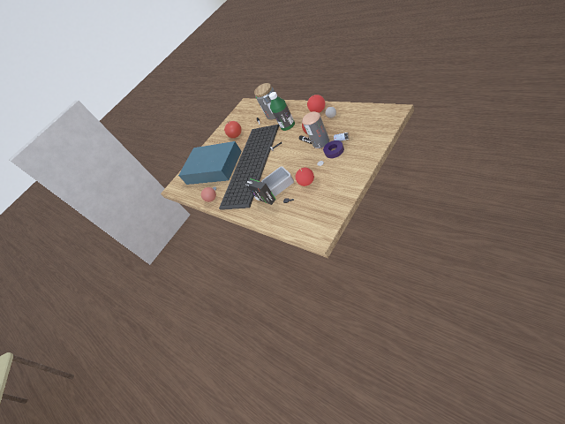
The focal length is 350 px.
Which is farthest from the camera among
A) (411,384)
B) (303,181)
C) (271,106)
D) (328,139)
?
(411,384)

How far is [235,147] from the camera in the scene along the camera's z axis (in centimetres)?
143.4

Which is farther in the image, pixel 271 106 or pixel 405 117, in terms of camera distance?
pixel 271 106

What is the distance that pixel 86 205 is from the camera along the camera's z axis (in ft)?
7.333

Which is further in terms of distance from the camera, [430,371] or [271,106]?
[430,371]

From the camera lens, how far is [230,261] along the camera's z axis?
93.62 inches

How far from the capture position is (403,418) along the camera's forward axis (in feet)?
4.782

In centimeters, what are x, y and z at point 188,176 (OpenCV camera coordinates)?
(-38.6, -14.7, 143.3)

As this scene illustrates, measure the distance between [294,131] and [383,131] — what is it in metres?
0.369

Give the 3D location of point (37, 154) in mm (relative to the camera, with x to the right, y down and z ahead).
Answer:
(-1381, -326, 1970)

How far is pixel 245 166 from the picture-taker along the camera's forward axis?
1.372 metres

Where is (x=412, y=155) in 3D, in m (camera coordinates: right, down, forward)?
(0.861, -0.376, 2.309)

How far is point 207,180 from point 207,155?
0.354ft

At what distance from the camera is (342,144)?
4.002ft

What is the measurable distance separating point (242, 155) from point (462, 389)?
4.329ft

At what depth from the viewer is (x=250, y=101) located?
5.616 ft

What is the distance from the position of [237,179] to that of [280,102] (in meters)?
0.344

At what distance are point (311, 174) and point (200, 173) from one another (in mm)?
485

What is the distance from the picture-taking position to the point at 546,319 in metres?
1.468

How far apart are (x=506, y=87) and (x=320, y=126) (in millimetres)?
1857

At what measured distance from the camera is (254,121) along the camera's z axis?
158.1 centimetres

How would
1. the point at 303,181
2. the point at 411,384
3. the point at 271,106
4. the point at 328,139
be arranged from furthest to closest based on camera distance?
the point at 411,384 > the point at 271,106 > the point at 328,139 > the point at 303,181

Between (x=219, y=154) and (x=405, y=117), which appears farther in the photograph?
(x=219, y=154)
